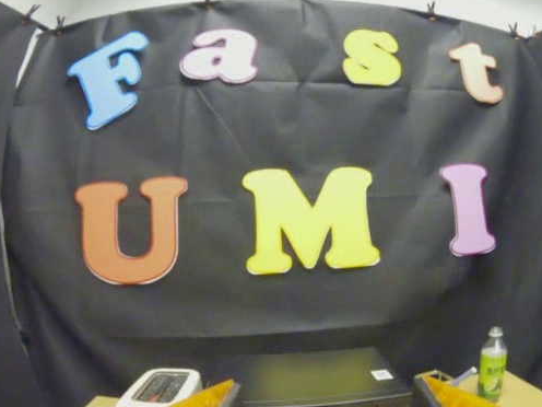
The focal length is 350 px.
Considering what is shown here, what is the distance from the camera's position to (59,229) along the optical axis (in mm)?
825

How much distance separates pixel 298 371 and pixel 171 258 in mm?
455

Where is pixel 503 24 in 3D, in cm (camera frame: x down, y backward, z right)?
(-93.2, -105.7, 91.4)

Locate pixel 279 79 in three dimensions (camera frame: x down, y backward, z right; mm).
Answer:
(-413, -962, 11)

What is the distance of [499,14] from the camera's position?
1.066 meters

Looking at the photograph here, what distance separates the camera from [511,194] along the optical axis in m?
0.922

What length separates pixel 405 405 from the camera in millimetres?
406

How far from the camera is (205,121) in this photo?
3.031ft

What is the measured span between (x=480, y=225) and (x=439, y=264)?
189mm

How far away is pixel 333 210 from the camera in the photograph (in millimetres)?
903

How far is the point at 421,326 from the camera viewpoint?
0.837 m

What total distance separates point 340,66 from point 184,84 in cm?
46.1

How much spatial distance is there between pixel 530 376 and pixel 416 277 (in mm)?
647

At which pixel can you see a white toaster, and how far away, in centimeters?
[157, 391], 53.0 centimeters

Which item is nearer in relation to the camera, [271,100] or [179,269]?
[179,269]

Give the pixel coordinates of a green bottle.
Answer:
[492, 364]

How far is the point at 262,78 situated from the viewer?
3.146 feet

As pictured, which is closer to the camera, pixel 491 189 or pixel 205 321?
pixel 205 321
